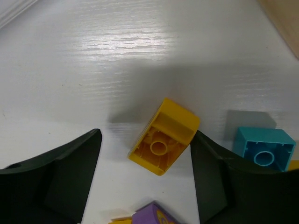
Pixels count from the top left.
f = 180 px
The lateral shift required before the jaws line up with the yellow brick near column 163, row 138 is 16 mm to the right.
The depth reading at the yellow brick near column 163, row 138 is 133 mm.
